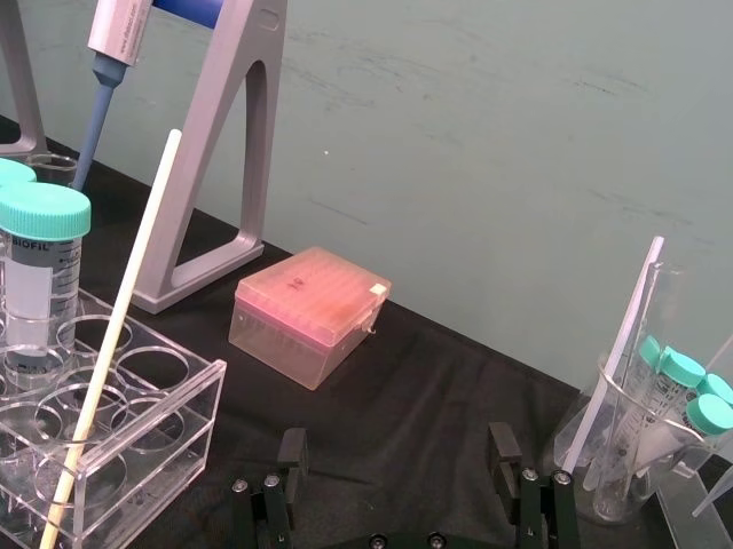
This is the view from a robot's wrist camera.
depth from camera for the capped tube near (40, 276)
7.8 inches

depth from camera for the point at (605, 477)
11.8 inches

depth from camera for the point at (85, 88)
34.1 inches

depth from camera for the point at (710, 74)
22.3 inches

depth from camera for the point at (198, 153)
12.6 inches

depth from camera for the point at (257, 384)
12.5 inches

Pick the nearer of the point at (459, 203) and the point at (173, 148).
the point at (173, 148)

